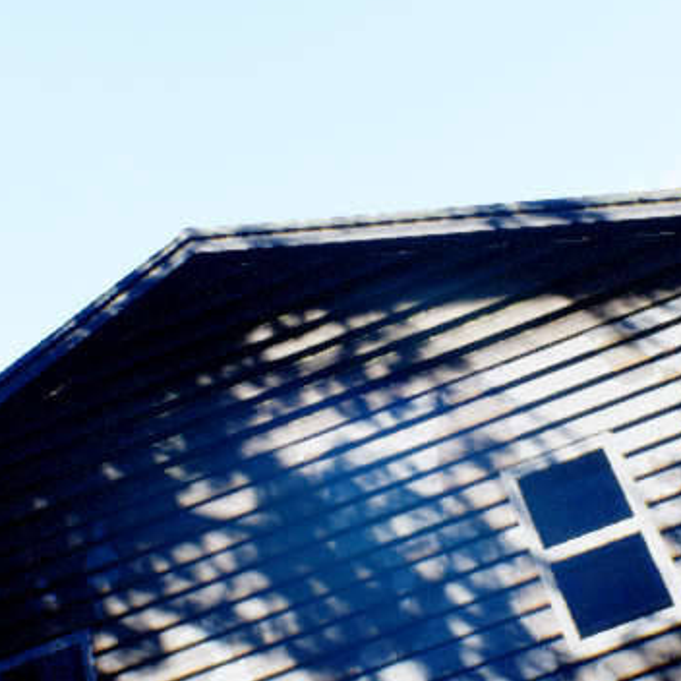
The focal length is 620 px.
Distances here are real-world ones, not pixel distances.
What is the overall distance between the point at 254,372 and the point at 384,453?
5.17 feet

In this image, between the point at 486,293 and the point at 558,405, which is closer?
the point at 558,405

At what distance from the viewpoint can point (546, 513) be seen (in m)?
14.2

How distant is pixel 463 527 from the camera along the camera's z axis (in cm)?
523

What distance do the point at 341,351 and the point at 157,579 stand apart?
2.70 metres

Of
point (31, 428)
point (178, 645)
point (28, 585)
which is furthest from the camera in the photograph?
point (31, 428)

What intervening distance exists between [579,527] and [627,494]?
32.9 feet

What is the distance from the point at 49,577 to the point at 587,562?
11689mm

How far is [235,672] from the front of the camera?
5.33m

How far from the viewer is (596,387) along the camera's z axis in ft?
17.5

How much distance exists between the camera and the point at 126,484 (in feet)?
20.4

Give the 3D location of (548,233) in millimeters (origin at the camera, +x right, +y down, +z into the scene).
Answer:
(2022, -1024, 5822)

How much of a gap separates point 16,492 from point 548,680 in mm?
5325

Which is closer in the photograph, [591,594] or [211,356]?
[211,356]

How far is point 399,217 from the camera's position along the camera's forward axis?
579cm

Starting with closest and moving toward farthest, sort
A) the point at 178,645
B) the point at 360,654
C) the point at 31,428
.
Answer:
the point at 360,654
the point at 178,645
the point at 31,428

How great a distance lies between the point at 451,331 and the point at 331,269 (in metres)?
1.44

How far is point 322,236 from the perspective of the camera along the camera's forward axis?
6033 mm

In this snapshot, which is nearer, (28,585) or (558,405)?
(558,405)

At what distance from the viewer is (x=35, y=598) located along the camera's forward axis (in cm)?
606

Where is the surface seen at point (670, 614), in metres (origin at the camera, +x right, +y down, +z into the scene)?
(2.66, 2.21, 4.59)

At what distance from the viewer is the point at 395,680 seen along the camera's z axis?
4.95 metres

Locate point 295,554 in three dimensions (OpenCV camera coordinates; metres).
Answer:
(-0.38, 1.93, 5.55)
